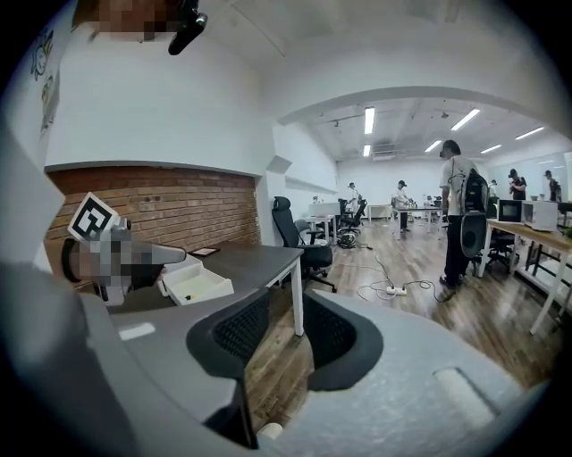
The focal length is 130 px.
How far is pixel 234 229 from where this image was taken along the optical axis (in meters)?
1.349

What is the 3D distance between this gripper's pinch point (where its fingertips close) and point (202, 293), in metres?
0.467

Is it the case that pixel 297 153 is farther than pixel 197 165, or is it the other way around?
pixel 297 153

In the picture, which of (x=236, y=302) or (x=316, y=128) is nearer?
(x=236, y=302)

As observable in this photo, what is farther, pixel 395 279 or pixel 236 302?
pixel 395 279

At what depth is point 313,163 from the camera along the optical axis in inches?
123.27

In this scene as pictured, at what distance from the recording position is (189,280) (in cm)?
46.7

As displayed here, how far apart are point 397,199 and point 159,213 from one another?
4.964 m

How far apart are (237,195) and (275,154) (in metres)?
0.625

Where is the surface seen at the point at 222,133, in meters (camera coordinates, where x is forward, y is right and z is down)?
(1.006, -0.561, -0.808)

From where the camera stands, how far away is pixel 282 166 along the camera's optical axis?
167.8cm

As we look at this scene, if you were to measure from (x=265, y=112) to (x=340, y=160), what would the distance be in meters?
4.473

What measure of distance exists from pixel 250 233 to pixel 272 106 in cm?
163.5

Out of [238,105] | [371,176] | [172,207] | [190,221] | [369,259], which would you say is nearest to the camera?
[172,207]

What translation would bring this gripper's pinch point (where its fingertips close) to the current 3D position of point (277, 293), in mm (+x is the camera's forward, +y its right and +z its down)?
(1377, -84, 759)

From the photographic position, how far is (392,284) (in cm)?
134.2

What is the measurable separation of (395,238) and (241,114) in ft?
13.090

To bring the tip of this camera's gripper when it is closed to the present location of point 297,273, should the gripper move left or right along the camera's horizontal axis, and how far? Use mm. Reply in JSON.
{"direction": "right", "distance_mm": 77}

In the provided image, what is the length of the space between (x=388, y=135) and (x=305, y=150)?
128.99 inches

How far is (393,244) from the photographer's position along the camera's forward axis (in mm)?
2572

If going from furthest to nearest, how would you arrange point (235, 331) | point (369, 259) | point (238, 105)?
point (369, 259)
point (238, 105)
point (235, 331)

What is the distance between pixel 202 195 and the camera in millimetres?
1036

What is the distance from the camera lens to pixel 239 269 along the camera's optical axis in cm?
64.8

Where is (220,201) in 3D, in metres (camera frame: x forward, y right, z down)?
(1.199, -0.615, -0.218)

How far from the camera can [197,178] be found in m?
0.986

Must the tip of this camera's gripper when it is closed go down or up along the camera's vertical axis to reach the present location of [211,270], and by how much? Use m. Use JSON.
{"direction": "down", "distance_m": 0.189}

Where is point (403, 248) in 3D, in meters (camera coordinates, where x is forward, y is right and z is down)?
(2.257, 2.449, 0.507)
